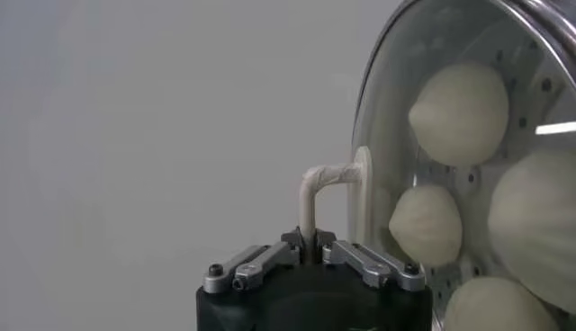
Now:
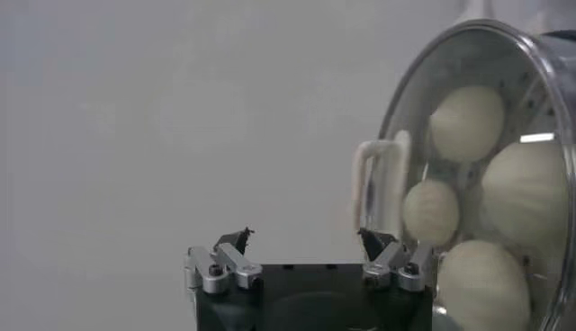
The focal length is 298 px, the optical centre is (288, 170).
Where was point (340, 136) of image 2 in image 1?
[319, 129]
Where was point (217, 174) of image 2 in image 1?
[187, 195]
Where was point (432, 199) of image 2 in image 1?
[426, 213]
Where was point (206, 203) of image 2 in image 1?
[180, 228]
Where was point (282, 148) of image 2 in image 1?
[255, 154]
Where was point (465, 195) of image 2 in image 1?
[468, 205]
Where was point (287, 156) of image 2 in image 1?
[262, 162]
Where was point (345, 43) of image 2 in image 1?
[310, 20]
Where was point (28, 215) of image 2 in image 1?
out of view
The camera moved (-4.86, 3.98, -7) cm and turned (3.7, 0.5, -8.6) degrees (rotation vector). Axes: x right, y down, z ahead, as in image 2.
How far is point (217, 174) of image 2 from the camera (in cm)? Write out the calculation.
Same point in image 1: (187, 195)
Lens distortion: small
With the camera's turn undone = (187, 195) rotated by (-3.7, -0.5, 8.6) degrees = (179, 199)
Disparity in x = 179 - 217 = -38 px
Pixels from centre = 179 - 288 = -109 px
Depth = (focal length · move right - pixels from centre · move ahead) / disparity = (298 · (-4.86) - (-109) · (-7)) / (-38) = (-1448.28 - 763) / (-38) = -2211.28 / (-38) = 58.2 cm
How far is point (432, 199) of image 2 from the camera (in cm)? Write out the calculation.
Same point in image 1: (426, 213)
Lens distortion: small
With the camera's turn undone = (426, 213) rotated by (-3.7, -0.5, 8.6) degrees = (415, 253)
Disparity in y = 253 - 199 = 54 px
Pixels from centre = 253 - 170 = 83 px
Depth = (focal length · move down - pixels from centre · move ahead) / disparity = (298 · 3.98 - 83 · (-7)) / 54 = (1186.04 - (-581)) / 54 = 1767.04 / 54 = 32.7 cm
